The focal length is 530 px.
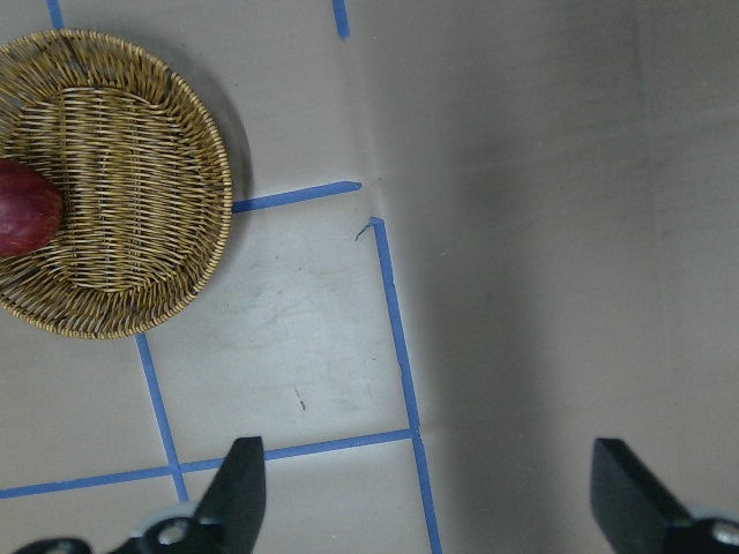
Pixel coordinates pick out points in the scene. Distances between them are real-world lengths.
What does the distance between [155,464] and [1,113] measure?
0.34m

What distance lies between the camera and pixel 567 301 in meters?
0.47

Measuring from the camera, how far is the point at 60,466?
51.4 cm

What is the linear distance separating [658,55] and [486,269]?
223 millimetres

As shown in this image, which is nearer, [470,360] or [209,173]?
[209,173]

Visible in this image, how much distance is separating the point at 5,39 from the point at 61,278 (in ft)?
0.68

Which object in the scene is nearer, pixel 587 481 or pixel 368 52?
pixel 368 52

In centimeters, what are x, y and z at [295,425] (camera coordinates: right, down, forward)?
(-7.4, 14.0, 49.9)

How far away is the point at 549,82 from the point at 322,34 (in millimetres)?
192

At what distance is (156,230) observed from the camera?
0.47 metres

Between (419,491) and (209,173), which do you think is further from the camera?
(419,491)

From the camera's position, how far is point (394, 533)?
0.51 meters

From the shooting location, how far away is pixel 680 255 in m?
0.46

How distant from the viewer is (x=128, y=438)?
1.661 ft

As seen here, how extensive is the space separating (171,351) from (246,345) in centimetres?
7.0

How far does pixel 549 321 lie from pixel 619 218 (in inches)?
4.20

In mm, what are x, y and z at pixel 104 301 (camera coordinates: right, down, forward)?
(-240, 23, 474)

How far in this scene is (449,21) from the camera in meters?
0.44

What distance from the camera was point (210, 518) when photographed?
0.368ft

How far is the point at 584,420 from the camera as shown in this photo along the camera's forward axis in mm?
490

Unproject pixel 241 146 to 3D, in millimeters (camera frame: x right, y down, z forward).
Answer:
(-114, -112, 458)
